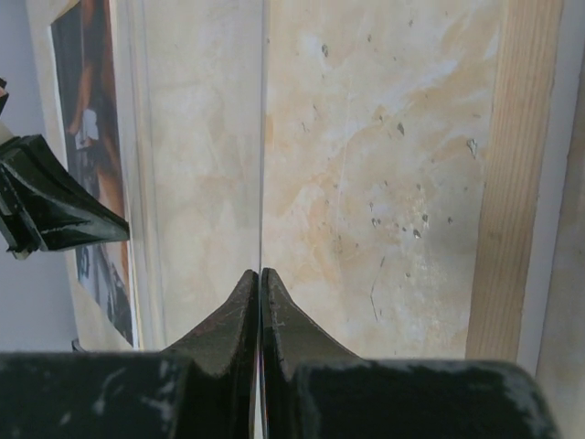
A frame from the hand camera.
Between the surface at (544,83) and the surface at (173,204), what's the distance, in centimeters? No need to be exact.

28

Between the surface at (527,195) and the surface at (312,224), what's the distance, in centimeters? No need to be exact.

10

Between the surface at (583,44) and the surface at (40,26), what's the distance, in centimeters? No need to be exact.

78

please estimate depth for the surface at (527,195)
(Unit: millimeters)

130

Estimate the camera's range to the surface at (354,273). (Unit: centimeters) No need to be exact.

19

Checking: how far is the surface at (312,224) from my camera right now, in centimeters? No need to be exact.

21

